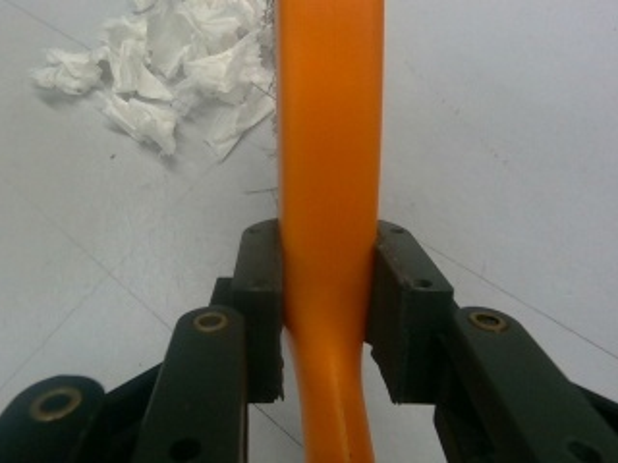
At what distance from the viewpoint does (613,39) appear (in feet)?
0.727

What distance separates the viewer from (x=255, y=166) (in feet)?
0.670

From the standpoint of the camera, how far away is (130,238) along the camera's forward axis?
192 mm

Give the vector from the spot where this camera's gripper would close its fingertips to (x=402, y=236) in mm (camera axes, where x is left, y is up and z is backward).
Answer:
(-20, 7, 13)

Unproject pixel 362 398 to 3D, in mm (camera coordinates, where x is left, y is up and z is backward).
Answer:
(-13, -40, -101)

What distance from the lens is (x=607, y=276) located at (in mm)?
169

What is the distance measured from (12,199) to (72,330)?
8.6cm

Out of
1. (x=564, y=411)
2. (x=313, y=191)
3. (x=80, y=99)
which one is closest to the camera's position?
(x=564, y=411)

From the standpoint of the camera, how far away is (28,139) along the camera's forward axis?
22.5 cm

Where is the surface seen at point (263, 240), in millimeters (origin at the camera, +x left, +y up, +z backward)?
(11, -2, -98)

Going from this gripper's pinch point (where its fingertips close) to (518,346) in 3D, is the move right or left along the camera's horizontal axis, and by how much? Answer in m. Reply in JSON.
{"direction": "right", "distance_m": 0.030}

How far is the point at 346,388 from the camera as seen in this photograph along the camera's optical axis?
97 mm

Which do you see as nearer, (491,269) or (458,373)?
(458,373)

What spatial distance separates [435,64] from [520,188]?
8.1 centimetres

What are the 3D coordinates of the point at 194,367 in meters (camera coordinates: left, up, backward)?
(0.017, -0.020, -0.060)

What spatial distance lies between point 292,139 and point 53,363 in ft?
0.496

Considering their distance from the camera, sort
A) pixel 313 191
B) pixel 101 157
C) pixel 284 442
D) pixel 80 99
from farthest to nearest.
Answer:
1. pixel 80 99
2. pixel 101 157
3. pixel 284 442
4. pixel 313 191

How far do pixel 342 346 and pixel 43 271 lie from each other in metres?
0.160

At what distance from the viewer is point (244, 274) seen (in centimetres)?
8.2

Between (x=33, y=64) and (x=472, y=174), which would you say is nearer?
(x=472, y=174)

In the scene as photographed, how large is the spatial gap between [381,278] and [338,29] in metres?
0.051

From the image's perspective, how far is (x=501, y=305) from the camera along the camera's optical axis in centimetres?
16.7

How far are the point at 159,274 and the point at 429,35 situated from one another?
19.0cm

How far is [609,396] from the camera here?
5.92 inches

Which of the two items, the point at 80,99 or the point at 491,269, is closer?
the point at 491,269

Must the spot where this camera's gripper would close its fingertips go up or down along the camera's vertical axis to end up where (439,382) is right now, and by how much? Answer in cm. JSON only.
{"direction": "down", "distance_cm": 1.9}

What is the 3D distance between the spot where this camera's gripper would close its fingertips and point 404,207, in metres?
0.088
